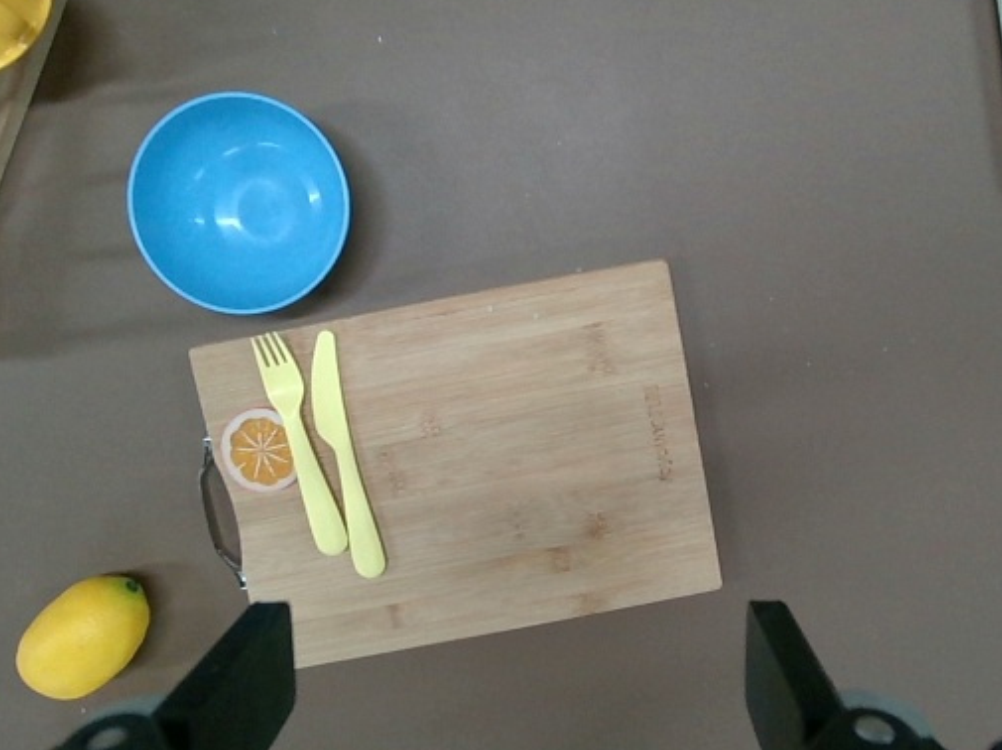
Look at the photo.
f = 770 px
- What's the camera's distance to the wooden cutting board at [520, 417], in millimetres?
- 528 millimetres
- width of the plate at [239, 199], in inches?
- 5.2 inches
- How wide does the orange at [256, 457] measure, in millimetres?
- 47 millimetres
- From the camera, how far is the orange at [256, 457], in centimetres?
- 52.2 centimetres
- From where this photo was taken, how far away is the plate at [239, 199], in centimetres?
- 50.6 centimetres
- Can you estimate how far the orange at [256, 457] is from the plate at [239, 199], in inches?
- 6.8 inches
